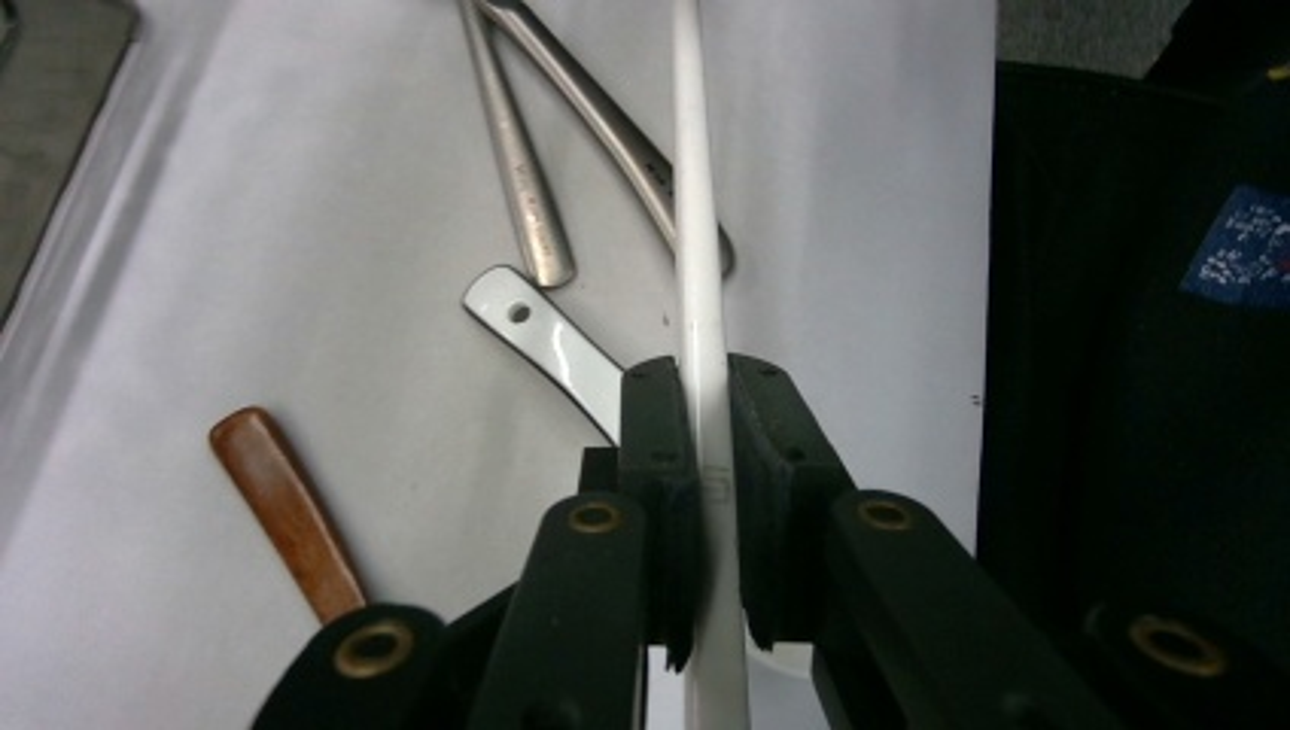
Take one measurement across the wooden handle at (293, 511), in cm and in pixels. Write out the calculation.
Actual size ≈ 1.3 cm
Edges: (266, 529), (315, 498)
Size in pixels = √((315 - 266)² + (529 - 498)²) = 58 px
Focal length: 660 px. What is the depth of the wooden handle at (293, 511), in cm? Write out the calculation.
Depth = focal length × actual size / size in pixels = 660 × 1.3 / 58 = 14.8 cm
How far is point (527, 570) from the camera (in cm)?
6.4
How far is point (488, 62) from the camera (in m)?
0.20
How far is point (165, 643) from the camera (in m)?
0.16
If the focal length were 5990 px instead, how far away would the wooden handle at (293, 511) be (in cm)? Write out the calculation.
Depth = focal length × actual size / size in pixels = 5990 × 1.3 / 58 = 134.3 cm
